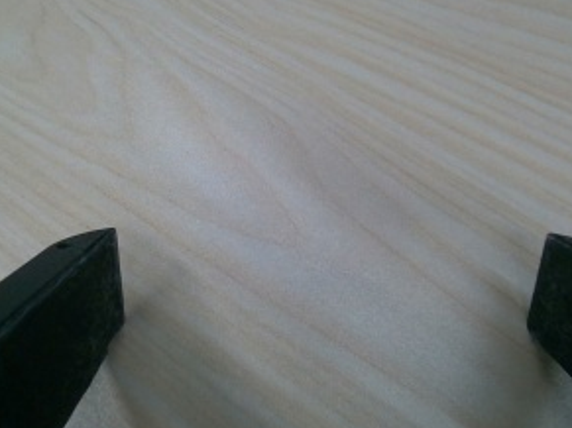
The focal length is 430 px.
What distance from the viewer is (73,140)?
0.120 m

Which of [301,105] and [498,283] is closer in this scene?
[498,283]

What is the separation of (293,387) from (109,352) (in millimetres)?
42

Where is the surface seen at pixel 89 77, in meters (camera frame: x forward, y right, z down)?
(0.130, -0.060, -0.042)

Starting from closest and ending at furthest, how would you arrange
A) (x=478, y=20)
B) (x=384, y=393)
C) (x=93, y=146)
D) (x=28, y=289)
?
(x=28, y=289) → (x=384, y=393) → (x=93, y=146) → (x=478, y=20)

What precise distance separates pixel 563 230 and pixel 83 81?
142mm

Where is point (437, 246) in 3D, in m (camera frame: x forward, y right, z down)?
(0.107, 0.038, 0.008)

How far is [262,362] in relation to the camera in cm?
9.3

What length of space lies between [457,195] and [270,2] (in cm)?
9.2

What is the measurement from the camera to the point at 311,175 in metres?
0.116

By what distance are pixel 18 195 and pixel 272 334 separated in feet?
0.250

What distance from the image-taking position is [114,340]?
9.5 cm

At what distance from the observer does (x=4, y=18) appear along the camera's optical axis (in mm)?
142

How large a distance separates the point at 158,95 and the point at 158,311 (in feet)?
0.216

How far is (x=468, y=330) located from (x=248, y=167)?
0.068m

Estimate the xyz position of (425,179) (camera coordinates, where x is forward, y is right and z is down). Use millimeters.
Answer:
(116, 38, -9)

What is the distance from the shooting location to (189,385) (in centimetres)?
9.1

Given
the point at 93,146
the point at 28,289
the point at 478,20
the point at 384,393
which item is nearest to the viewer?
the point at 28,289

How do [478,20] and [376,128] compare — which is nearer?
[376,128]

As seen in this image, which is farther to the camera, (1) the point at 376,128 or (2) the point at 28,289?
(1) the point at 376,128

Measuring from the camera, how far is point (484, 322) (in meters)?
0.098

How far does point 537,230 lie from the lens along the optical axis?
109mm

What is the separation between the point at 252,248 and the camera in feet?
0.347
